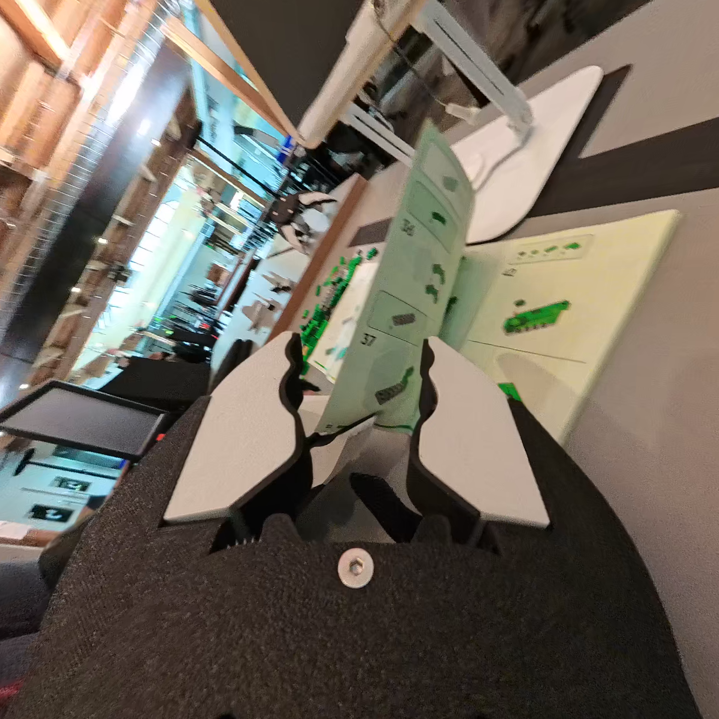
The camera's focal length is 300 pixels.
Q: Please compute the straight-line distance between the flat booklet @ (583,296) and the spot at pixel (137,67). (in cm) Digits only.
A: 548.2
Q: Of the lifted page @ (424,272) and the spot at pixel (48,26), which lies nearer to the camera?
A: lifted page @ (424,272)
Q: Does the flat booklet @ (583,296) lie farther from the camera than the spot at pixel (604,598)?
A: Yes
Q: How far from the camera would you say the spot at pixel (5,217) is (cm)? Digits only.
A: 348.1
